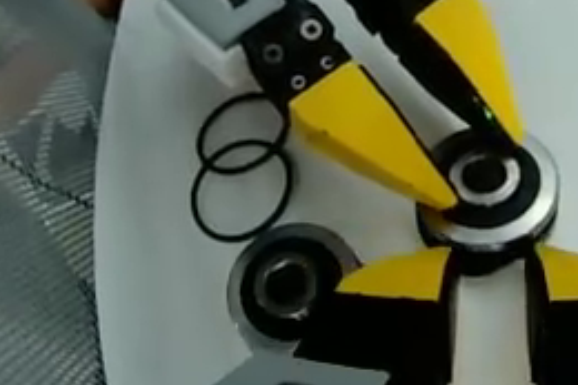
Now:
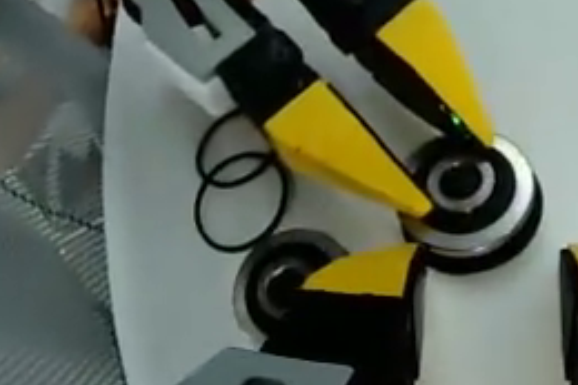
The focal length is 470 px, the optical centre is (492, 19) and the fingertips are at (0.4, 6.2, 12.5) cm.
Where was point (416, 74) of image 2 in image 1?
[453, 63]
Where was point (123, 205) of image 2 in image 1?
[115, 185]
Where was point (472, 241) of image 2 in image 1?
[493, 237]
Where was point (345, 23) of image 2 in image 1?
[380, 3]
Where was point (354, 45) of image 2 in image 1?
[385, 27]
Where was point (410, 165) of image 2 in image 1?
[435, 156]
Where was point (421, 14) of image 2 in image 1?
[462, 1]
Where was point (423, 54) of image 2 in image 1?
[461, 43]
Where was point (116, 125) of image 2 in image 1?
[115, 101]
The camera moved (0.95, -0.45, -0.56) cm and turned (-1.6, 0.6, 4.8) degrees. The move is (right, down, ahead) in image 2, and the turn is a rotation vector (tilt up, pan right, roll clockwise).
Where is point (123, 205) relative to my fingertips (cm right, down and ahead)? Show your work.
Match in image 1: (115, 185)
Lens distortion: too large to triangulate
Estimated depth ~ 15.1 cm
Right of the camera ~ -16.7 cm
Down from the camera ~ 8.4 cm
From the fingertips = (right, down, depth) - fingertips = (-16.7, 8.4, 15.1) - (0.4, 6.2, 12.5) = (-17.1, 2.2, 2.6) cm
Between the fingers? no
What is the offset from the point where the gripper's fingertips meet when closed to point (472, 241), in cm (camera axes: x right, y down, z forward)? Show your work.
Match in image 1: (493, 237)
Lens distortion: too large to triangulate
Estimated depth ~ 11.9 cm
Right of the camera ~ -0.5 cm
Down from the camera ~ 6.1 cm
From the fingertips = (right, down, depth) - fingertips = (-0.5, 6.1, 11.9) - (0.4, 6.2, 12.5) = (-0.9, -0.1, -0.6) cm
Between the fingers? yes
